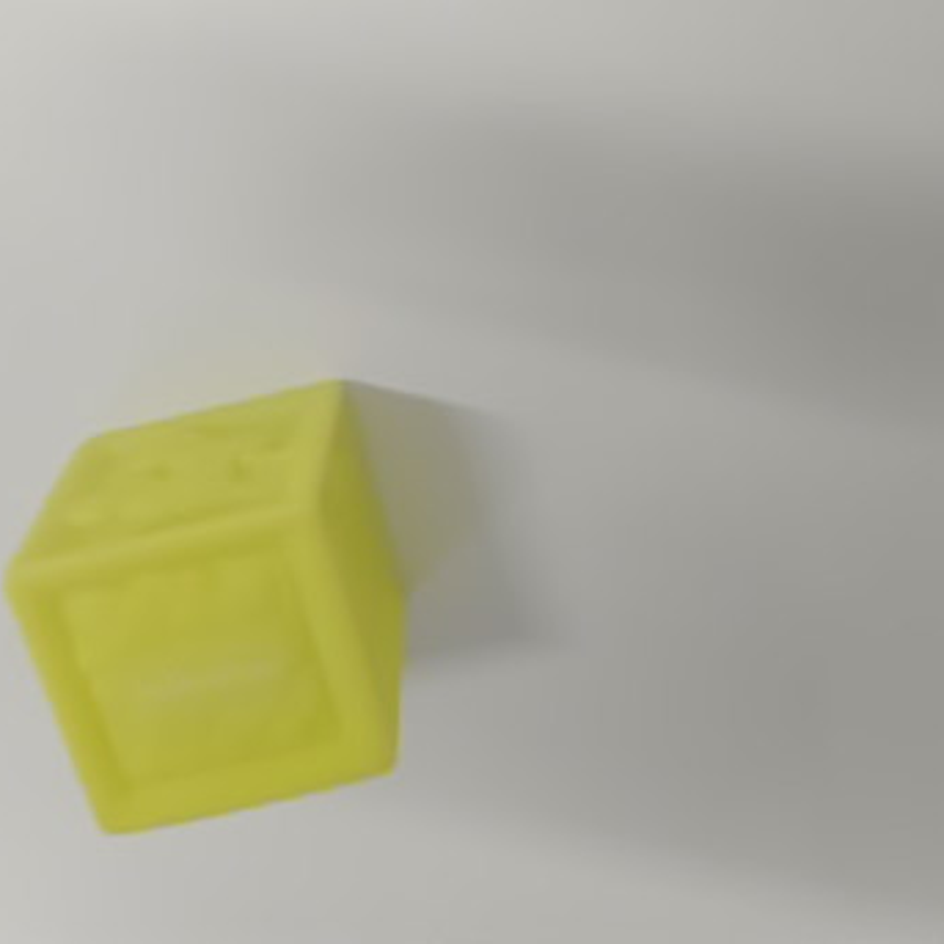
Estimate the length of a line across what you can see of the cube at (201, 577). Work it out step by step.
Actual span: about 7.3 cm
Endpoints: (162, 422), (257, 801)
Span in pixels = sqrt((257 - 162)^2 + (801 - 422)^2) = 391 px
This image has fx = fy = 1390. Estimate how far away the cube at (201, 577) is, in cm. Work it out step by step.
Distance = focal length * actual span / span in pixels = 1390 * 7.3 / 391 = 26.0 cm
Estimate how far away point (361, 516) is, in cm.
26.8
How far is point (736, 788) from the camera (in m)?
0.311
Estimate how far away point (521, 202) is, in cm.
26.6
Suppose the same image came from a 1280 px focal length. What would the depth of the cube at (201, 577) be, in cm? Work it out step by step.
Distance = focal length * actual span / span in pixels = 1280 * 7.3 / 391 = 23.9 cm
